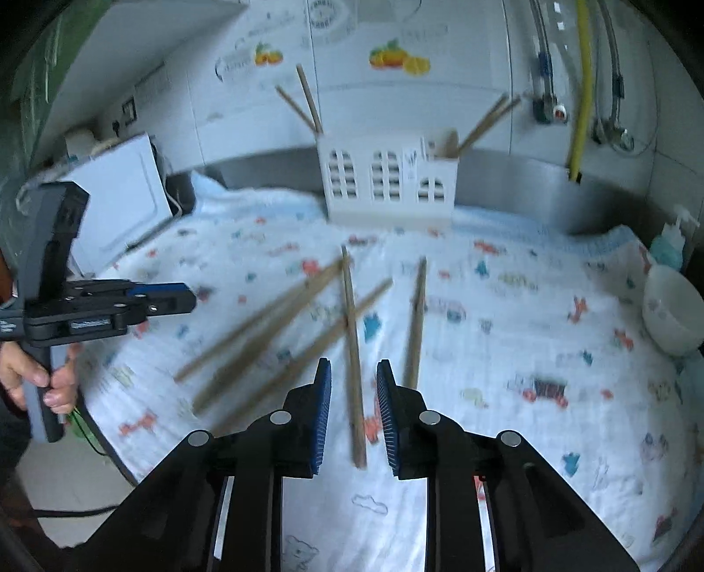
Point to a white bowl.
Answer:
(671, 317)

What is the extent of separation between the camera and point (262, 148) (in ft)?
1.55

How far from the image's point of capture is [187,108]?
1.425ft

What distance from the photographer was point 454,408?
0.555 feet

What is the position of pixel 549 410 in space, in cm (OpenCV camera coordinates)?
(14.9, 8.3, 15.0)

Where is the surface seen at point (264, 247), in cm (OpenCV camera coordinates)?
(-12.5, -7.5, 37.3)

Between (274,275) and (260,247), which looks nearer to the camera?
(274,275)

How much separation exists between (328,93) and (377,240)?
289 mm

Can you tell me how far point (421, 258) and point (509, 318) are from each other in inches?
5.09

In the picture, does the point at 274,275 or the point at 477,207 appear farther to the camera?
the point at 477,207

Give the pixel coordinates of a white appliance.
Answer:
(119, 203)

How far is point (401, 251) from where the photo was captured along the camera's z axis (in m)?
0.33

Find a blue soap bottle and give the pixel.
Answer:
[669,247]

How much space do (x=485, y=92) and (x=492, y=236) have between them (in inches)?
9.37

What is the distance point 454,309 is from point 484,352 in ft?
0.18

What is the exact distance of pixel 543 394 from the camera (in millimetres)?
162

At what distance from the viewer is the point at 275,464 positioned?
0.198ft

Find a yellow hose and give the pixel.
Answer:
[586,89]

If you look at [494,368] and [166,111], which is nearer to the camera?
[494,368]

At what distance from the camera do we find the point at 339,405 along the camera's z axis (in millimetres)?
181

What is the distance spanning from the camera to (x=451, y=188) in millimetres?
322
